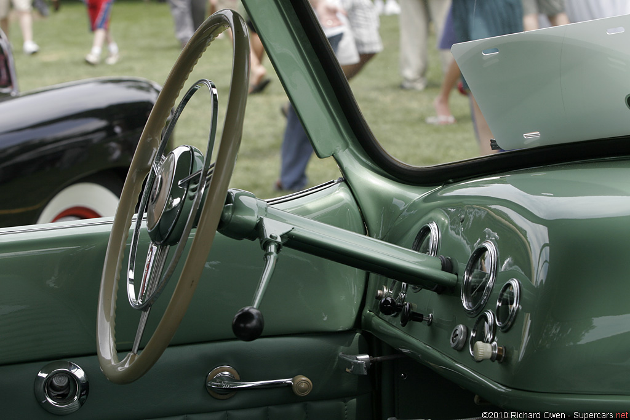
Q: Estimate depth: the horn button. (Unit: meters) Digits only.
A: 1.13
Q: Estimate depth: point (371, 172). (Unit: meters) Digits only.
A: 1.44
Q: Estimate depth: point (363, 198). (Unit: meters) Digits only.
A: 1.43
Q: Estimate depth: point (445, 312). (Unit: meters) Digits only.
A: 1.21
